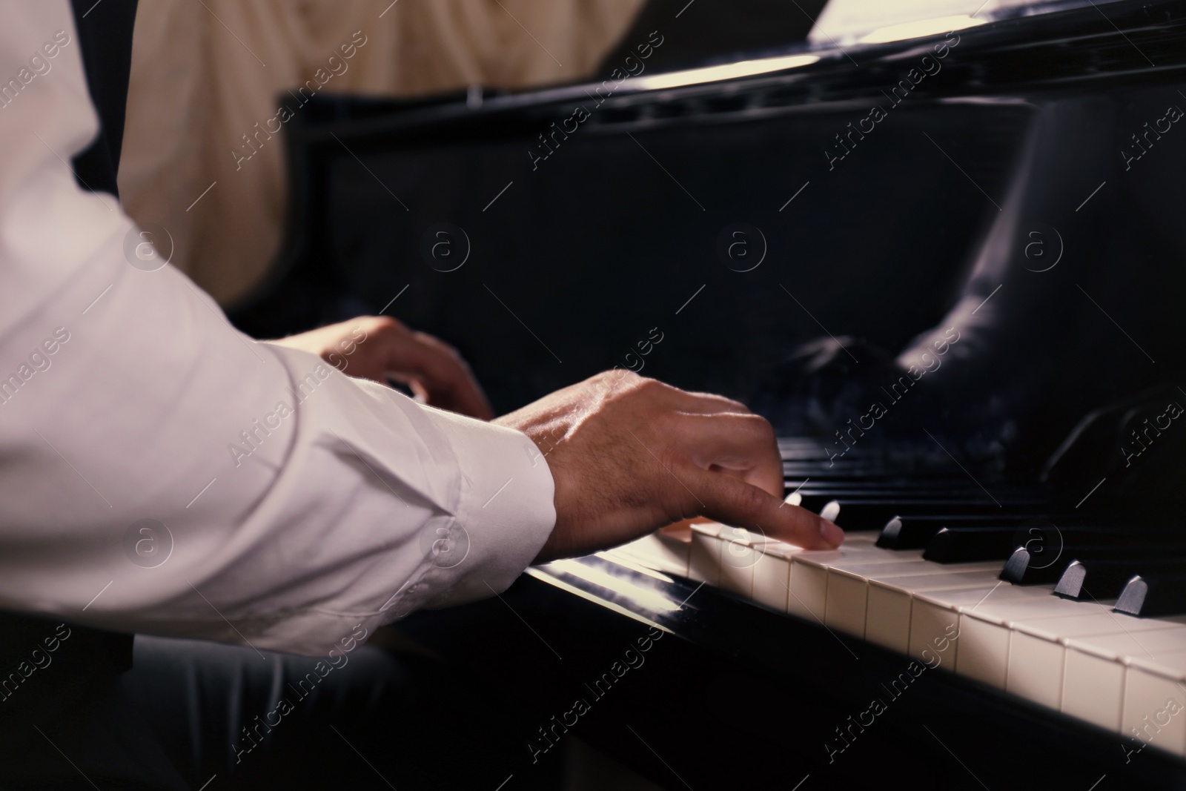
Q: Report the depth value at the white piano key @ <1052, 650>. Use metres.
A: 0.400m.
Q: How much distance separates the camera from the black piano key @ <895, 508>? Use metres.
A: 0.527m.
